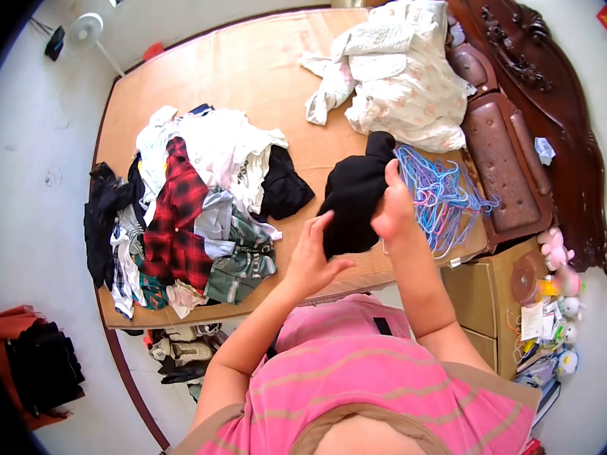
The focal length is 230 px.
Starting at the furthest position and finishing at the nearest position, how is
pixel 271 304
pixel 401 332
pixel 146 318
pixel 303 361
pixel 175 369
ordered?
pixel 175 369
pixel 146 318
pixel 401 332
pixel 271 304
pixel 303 361

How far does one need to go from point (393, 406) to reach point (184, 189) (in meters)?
0.86

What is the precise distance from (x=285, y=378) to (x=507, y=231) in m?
1.09

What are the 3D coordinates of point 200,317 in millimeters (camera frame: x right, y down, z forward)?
(-427, 367, 842)

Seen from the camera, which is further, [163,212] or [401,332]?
[163,212]

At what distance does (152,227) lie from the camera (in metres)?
0.70

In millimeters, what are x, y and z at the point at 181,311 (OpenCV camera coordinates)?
(-516, 350, 838)

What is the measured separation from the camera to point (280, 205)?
86.3cm

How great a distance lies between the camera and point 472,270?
2.793 ft

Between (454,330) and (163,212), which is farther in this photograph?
(163,212)

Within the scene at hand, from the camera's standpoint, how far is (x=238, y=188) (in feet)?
2.90

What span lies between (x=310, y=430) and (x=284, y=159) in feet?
2.90

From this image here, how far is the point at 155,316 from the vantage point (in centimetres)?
83.0

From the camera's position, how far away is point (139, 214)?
32.15 inches

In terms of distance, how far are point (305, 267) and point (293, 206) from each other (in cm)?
53.6

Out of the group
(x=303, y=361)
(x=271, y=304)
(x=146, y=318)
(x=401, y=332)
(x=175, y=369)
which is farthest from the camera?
(x=175, y=369)

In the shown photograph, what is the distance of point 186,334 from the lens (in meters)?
0.96

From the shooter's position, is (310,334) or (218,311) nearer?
(310,334)

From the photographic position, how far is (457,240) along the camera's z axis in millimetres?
836

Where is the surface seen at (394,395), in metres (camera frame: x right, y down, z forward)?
(0.091, 0.180, 0.187)

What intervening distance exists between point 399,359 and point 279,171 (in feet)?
2.57

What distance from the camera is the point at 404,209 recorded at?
301mm

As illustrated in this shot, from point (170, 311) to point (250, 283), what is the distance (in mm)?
394
